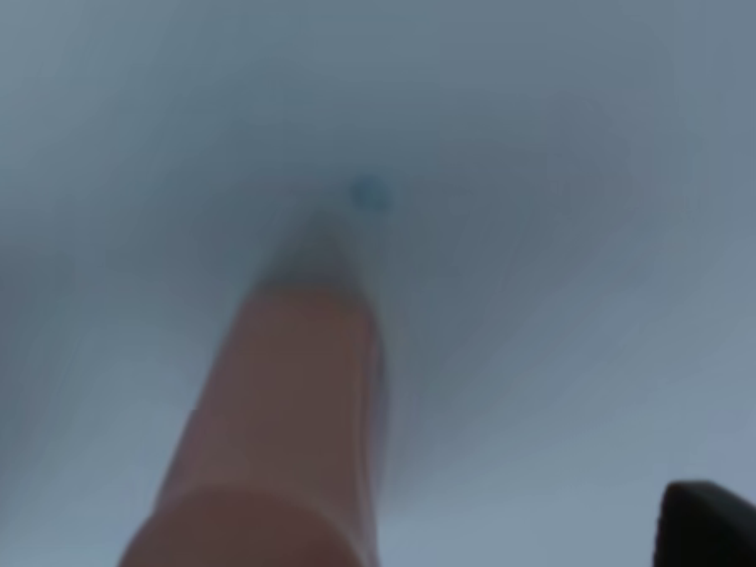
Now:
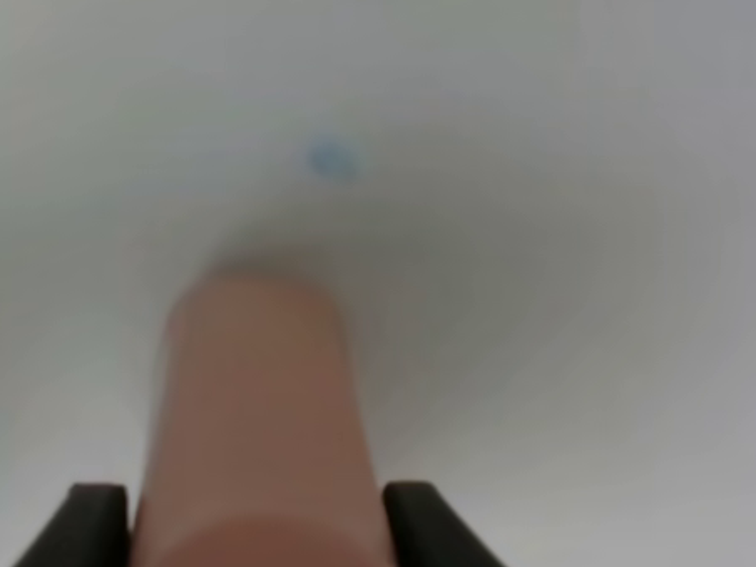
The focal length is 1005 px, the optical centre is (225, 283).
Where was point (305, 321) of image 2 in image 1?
[344, 338]
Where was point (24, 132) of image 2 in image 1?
[98, 169]
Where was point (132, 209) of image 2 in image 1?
[191, 237]
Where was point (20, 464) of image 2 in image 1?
[85, 456]
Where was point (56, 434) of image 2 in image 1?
[117, 430]
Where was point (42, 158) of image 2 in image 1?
[113, 190]
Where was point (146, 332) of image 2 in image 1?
[200, 342]
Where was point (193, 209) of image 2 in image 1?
[244, 237]
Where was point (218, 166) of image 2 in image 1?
[267, 200]
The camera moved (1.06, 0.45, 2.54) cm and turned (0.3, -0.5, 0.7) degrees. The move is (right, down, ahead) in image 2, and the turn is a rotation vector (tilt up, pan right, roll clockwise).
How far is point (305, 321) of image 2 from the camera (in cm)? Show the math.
Same point in image 1: (344, 338)
Lens distortion: small
Without the rotation = (344, 338) rotated by (-0.3, 0.5, -0.7) degrees = (354, 342)
Disparity in x = 354 − 305 = 49 px
Pixels from centre = 354 − 225 = 129 px
Depth = (focal length × move right − pixels from centre × move ahead) / disparity = (1005 × 1.06 − 129 × 2.54) / 49 = (1065.3 − 327.66) / 49 = 737.64 / 49 = 15.1 cm
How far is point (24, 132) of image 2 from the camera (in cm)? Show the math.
Same point in image 1: (98, 169)
Lens distortion: small
Without the rotation = (98, 169) rotated by (-0.3, 0.5, -0.7) degrees = (106, 176)
Disparity in x = 106 − 24 = 82 px
Pixels from centre = 106 − 225 = -119 px
Depth = (focal length × move right − pixels from centre × move ahead) / disparity = (1005 × 1.06 − (-119) × 2.54) / 82 = (1065.3 − (-302.26)) / 82 = 1367.56 / 82 = 16.7 cm
